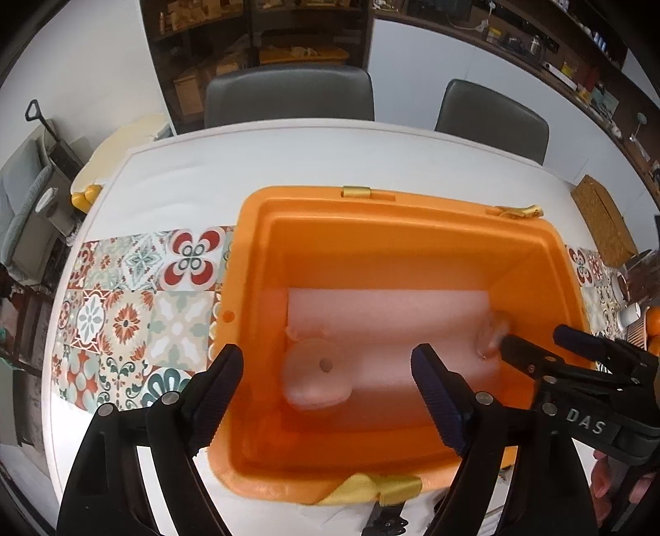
How far is point (279, 94) from me, looking through this camera in millimetres? Tell me briefly.

Measured from the camera, point (279, 94) is 433 mm away.

between point (218, 347) and point (364, 81) which is further from camera
Tell me briefly.

Given point (218, 347) and point (364, 81), the farther one from the lens is point (364, 81).

How far does point (188, 289) lie from the point of view of this shot in millimetres? Tell me briefly.

The depth of point (188, 289) is 292 mm.

